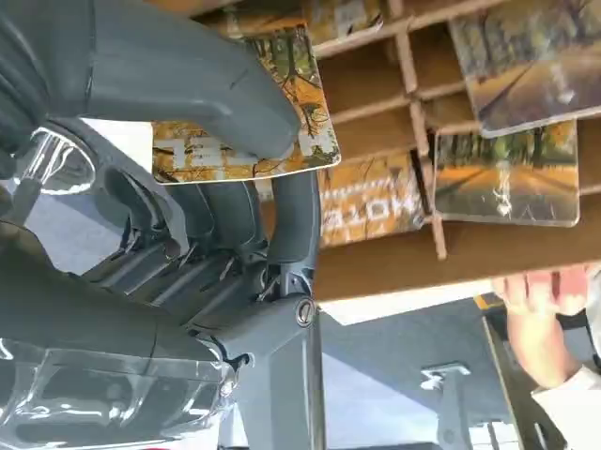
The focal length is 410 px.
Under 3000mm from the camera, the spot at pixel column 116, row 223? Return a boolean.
True
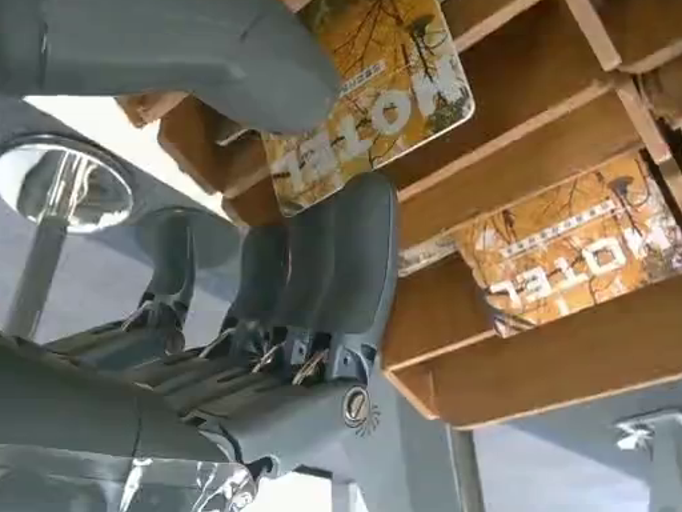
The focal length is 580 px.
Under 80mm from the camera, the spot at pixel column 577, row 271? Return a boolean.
False
